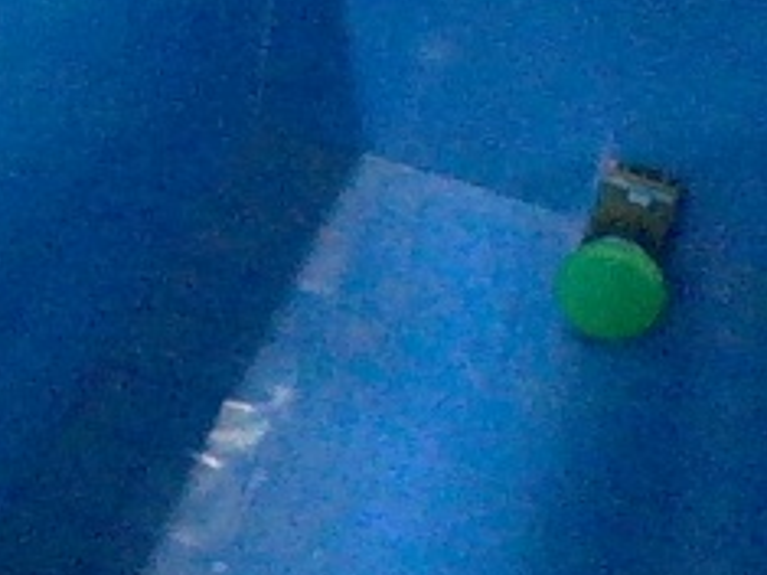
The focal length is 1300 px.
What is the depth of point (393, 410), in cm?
43.4
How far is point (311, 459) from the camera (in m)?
0.41
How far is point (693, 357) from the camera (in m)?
0.48
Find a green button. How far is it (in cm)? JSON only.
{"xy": [608, 289], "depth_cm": 45.4}
